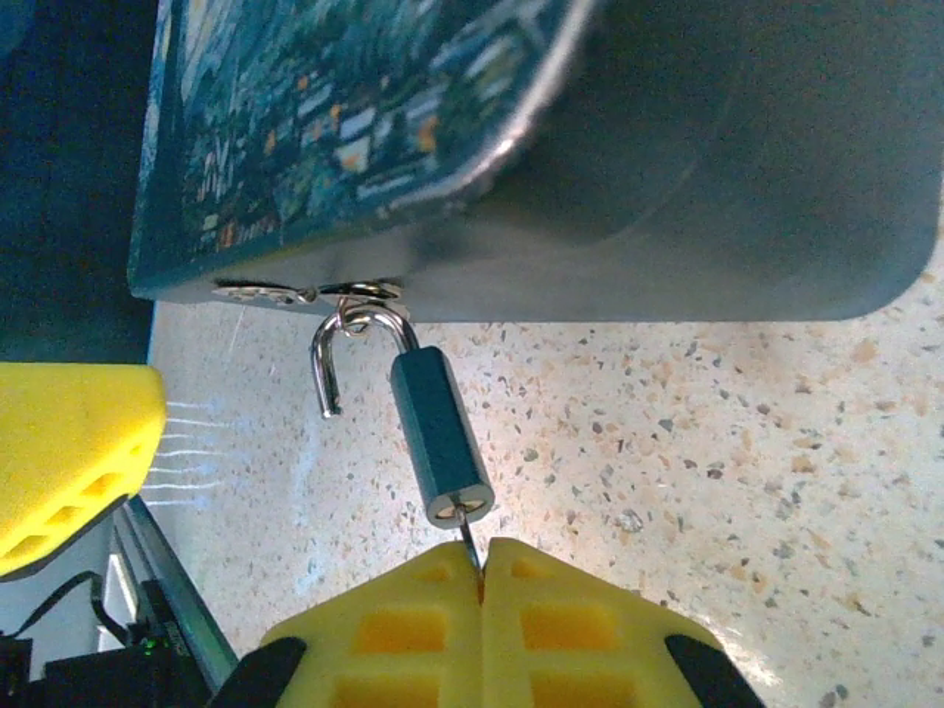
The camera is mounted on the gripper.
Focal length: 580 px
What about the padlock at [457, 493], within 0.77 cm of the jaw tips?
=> No.
